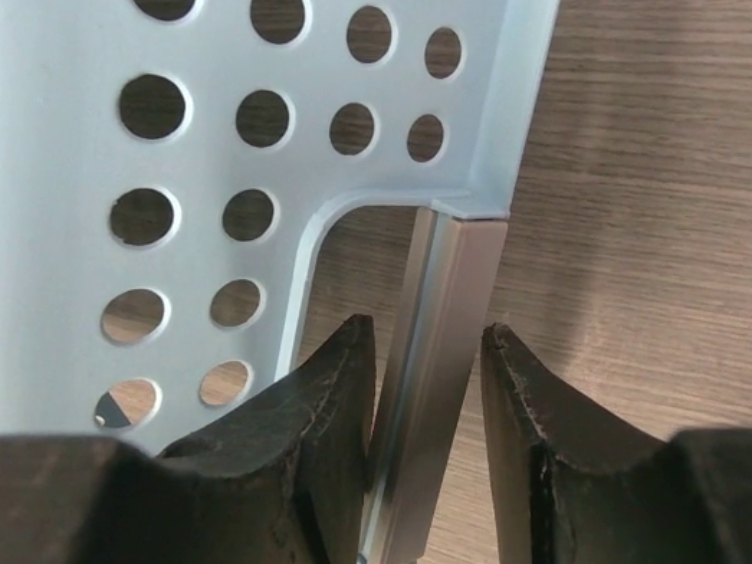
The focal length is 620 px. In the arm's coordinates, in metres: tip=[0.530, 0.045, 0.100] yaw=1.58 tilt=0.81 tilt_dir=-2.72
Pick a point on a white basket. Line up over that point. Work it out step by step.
White basket: pixel (0, 43)
Spot straight below the gripper: (427, 336)
Error right in the picture ≈ -0.044 m
Error up in the picture ≈ 0.059 m
Picture right, in the arm's axes = (cos(yaw), sin(yaw)) = (cos(1.58), sin(1.58)) = (-0.009, 1.000)
Picture up, in the arm's axes = (-sin(yaw), cos(yaw)) = (-1.000, -0.009)
Move = error right × picture right + error up × picture up = -0.044 × (-0.009, 1.000) + 0.059 × (-1.000, -0.009) = (-0.059, -0.045) m
Target = tip + move = (0.530, 0.045) + (-0.059, -0.045) = (0.471, 0.000) m
Distance to move = √((-0.059)² + (-0.045)²) = 0.074 m
Lined up to begin with (within 0.02 m)? 0.074 ≥ 0.02, so no
